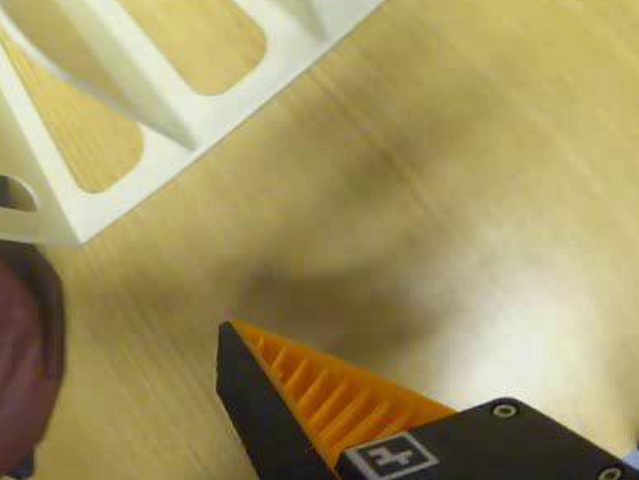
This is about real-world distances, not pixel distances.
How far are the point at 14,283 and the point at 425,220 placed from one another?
187 mm

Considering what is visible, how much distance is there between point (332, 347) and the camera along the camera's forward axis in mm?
237

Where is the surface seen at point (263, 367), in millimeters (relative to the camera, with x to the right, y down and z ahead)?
(-11, 36, 131)

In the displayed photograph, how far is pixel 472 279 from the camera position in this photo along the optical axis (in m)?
0.228

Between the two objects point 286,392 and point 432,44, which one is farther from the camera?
point 432,44

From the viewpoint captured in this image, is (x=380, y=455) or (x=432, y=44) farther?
(x=432, y=44)

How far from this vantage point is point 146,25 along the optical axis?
0.258m

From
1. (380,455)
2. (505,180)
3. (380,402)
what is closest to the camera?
(380,455)

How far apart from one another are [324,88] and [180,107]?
7.4cm

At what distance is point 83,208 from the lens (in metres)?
0.258

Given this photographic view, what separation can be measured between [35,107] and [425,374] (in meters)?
0.263

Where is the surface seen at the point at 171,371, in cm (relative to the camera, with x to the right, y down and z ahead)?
(-6.5, 7.3, 24.8)

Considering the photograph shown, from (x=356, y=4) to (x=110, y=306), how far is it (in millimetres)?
207

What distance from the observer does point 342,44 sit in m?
0.241

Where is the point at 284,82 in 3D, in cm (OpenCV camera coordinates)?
(-1.4, -8.2, 24.4)

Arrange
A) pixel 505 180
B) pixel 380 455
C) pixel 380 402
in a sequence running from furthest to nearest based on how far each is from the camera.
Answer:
pixel 505 180 > pixel 380 402 > pixel 380 455

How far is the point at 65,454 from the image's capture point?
10.07 inches

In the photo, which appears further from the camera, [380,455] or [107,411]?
[107,411]

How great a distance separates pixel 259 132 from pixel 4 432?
0.217 meters

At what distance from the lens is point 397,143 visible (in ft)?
0.775

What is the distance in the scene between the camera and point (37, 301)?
23.5cm

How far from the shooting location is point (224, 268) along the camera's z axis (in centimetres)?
24.7

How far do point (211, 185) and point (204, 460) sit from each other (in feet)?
0.505
